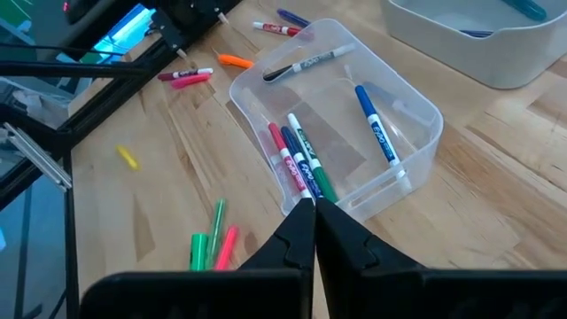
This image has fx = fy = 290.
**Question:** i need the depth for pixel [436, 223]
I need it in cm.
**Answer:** Estimated at 24.8 centimetres.

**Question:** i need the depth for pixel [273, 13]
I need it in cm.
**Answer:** Estimated at 50.4 centimetres.

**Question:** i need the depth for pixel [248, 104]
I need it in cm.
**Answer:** Estimated at 42.1 centimetres.

